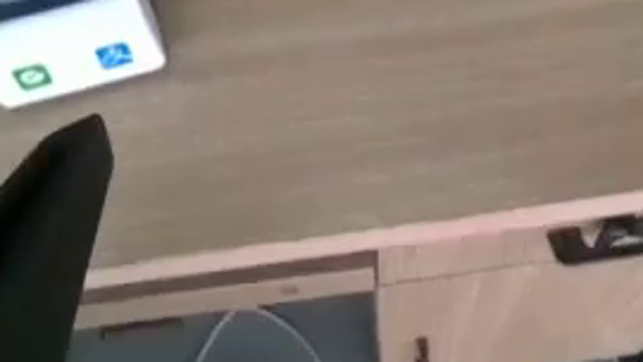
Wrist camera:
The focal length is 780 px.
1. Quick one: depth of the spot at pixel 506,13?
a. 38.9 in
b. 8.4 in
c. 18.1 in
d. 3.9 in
c
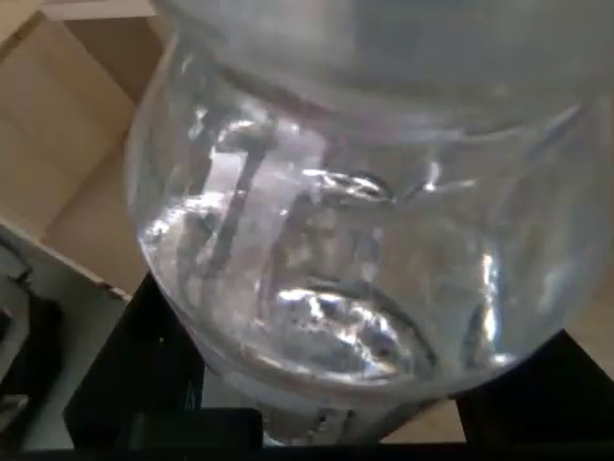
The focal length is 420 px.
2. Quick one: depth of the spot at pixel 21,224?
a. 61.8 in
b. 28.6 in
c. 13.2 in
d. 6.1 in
b
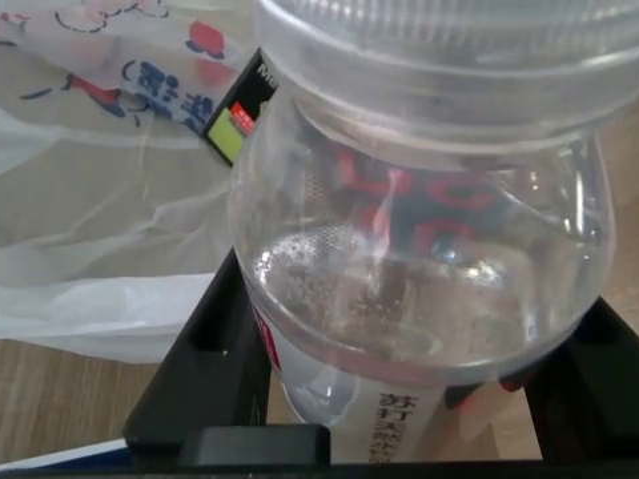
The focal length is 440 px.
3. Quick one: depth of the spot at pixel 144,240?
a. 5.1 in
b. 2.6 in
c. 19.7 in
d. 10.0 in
d
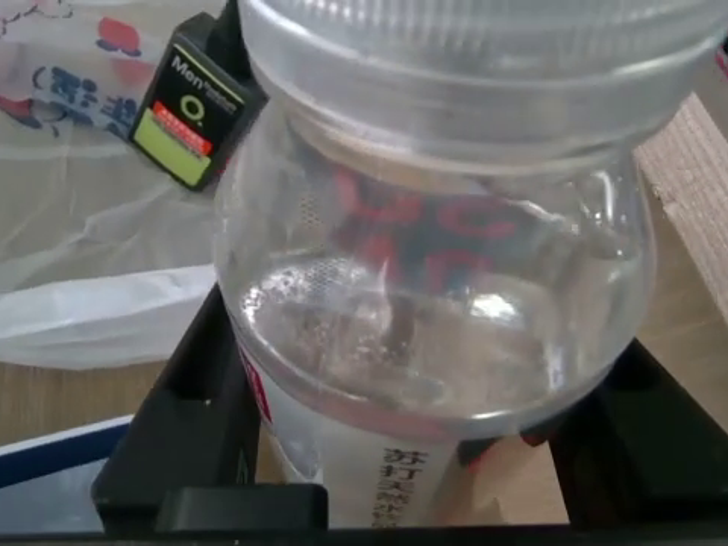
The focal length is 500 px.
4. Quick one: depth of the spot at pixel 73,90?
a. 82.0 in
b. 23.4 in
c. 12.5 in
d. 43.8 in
c
